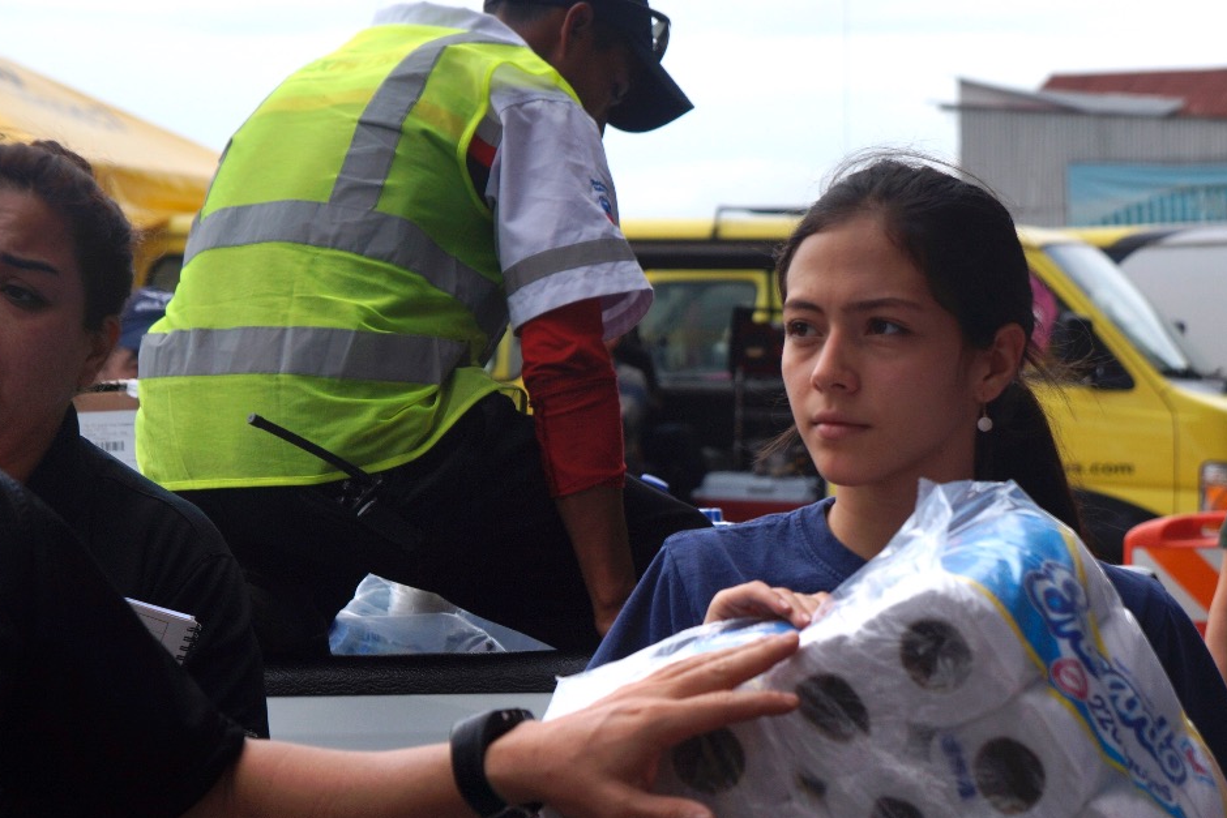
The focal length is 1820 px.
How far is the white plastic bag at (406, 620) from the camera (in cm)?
319.7
